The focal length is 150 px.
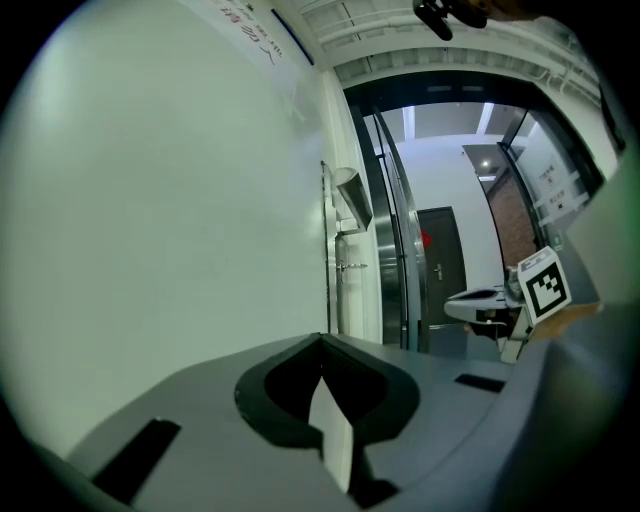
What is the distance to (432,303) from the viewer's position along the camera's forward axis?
245.5 cm

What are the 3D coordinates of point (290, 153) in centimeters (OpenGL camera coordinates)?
(-3.6, 13.2, -16.9)

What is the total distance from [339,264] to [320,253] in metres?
0.044

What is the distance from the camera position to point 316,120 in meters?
0.269

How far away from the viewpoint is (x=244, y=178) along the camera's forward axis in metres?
0.107

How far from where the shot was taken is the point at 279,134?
5.94 inches

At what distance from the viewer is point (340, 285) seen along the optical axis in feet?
0.757

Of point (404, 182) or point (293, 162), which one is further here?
point (404, 182)

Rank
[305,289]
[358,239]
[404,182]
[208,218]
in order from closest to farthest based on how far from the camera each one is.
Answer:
[208,218], [305,289], [358,239], [404,182]

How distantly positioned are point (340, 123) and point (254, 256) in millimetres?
505

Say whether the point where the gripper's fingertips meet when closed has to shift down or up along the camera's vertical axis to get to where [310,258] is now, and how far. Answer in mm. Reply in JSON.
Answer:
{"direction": "up", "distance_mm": 51}

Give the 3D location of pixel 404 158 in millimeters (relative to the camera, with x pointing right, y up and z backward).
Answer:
(2124, 2432, -3060)

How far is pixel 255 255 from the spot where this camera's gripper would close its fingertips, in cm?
7.9

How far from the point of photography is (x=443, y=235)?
8.267 ft

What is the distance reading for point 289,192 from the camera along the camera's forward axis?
0.161m

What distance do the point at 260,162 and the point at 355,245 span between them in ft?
0.740

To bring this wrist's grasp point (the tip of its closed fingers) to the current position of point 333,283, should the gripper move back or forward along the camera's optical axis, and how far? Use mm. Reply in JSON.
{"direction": "forward", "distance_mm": 108}

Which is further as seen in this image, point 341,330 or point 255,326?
point 341,330

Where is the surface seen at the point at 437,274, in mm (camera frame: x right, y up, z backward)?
(2312, -354, -2489)

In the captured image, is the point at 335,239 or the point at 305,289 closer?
the point at 305,289

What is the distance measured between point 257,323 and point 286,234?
3.43 inches

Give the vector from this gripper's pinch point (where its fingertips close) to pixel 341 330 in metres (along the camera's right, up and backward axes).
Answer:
(0.027, -0.062, -0.109)

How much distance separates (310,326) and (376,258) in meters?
0.255

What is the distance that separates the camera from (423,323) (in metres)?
0.473

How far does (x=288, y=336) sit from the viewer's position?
0.133 meters

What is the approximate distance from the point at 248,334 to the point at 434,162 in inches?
176.44

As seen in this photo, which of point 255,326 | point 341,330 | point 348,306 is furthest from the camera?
point 348,306
